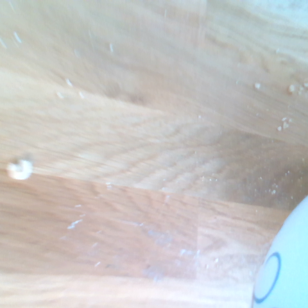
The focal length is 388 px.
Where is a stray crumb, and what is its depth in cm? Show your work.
Location: (19, 169)
Opposite edges: (18, 159), (22, 180)
Span in the image = sqrt((22 - 18)^2 + (180 - 159)^2) = 21 px
True span: about 1.0 cm
Depth = focal length * true span / span in the image = 388 * 1.0 / 21 = 18.5 cm
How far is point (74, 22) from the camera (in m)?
0.213
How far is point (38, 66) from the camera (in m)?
0.201
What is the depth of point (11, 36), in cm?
19.6
